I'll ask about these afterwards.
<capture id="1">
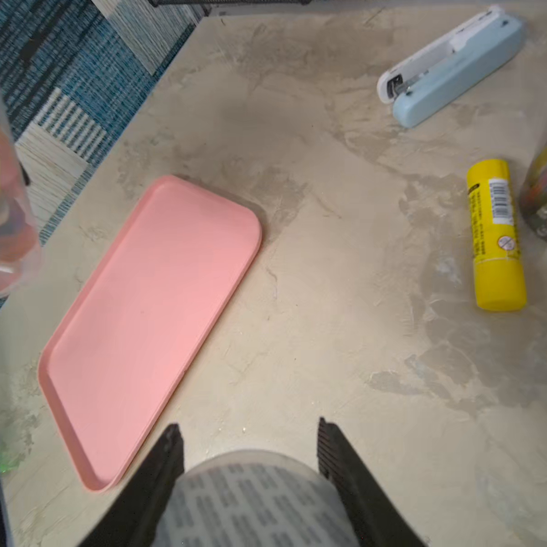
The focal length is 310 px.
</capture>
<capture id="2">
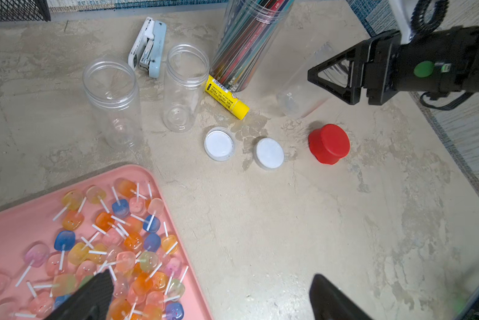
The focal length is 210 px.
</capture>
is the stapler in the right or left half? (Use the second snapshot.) Left.
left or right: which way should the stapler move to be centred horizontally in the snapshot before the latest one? Left.
